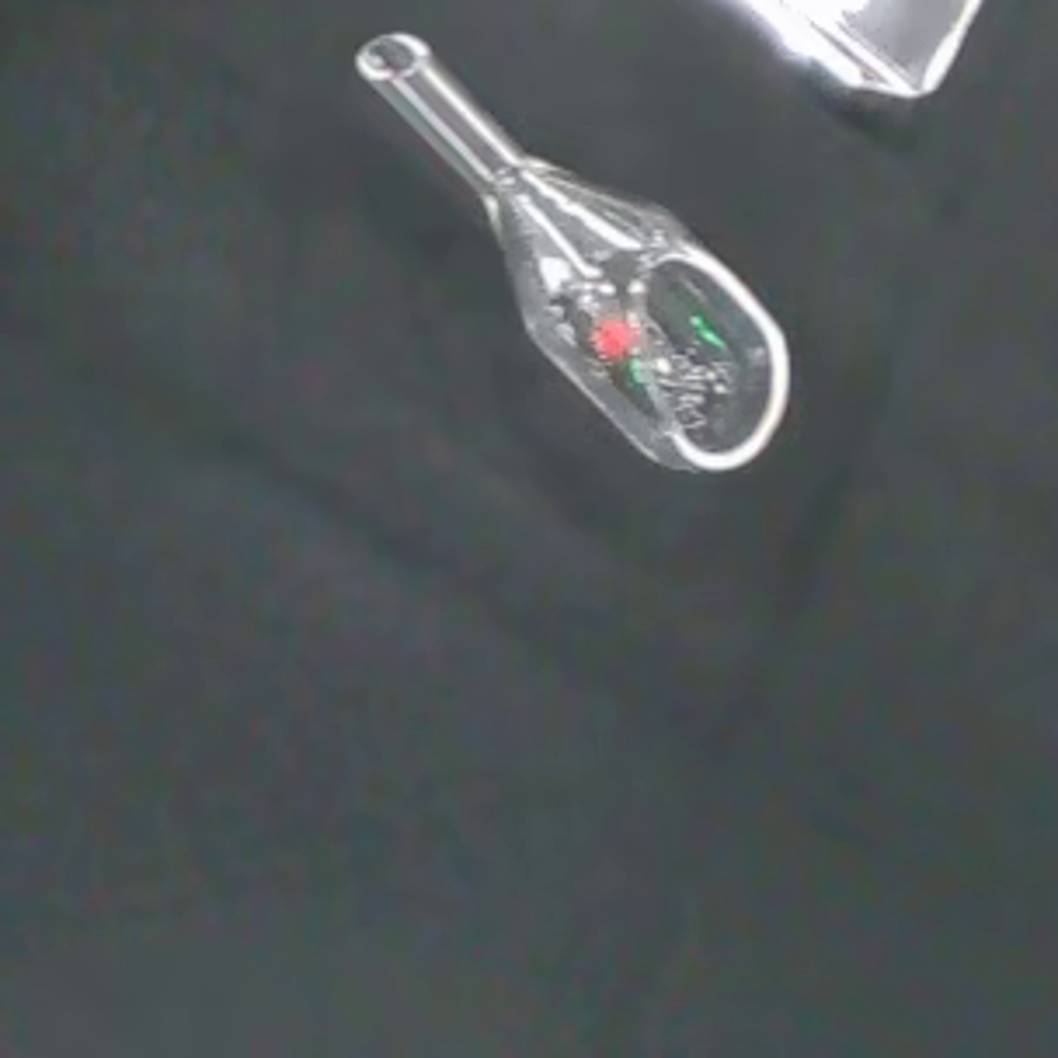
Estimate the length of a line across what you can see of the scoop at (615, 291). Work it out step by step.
Physical size: about 10.9 cm
Edge pixels: (367, 43), (768, 444)
Size in the image = sqrt((768 - 367)^2 + (444 - 43)^2) = 567 px
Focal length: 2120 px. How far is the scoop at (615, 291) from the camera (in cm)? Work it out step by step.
Distance from the camera = focal length * physical size / size in the image = 2120 * 10.9 / 567 = 40.8 cm
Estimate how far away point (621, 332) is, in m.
0.405
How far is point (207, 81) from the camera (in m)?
0.394
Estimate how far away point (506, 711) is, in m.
0.391
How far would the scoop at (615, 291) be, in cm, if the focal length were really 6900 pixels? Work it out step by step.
Distance from the camera = focal length * physical size / size in the image = 6900 * 10.9 / 567 = 132.6 cm
